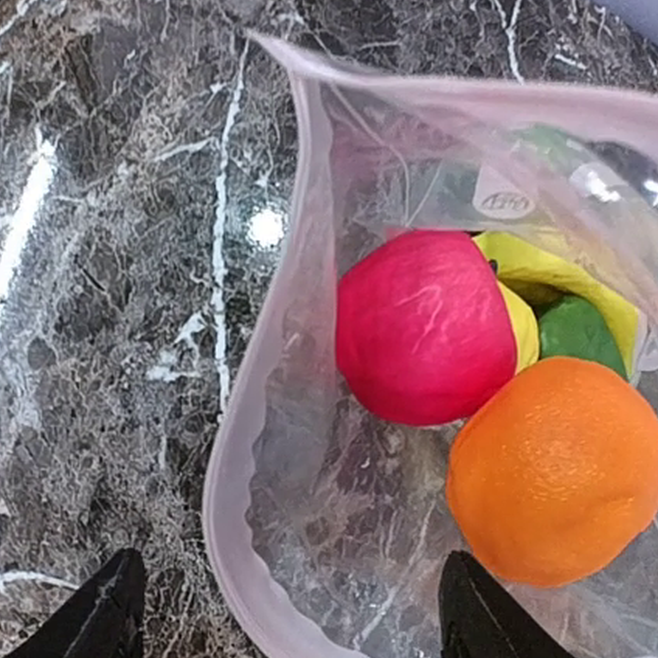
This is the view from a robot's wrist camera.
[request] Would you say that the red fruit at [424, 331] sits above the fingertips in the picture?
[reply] yes
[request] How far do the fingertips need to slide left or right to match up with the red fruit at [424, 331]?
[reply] right by 0.044 m
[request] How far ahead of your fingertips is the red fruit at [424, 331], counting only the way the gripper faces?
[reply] 0.094 m
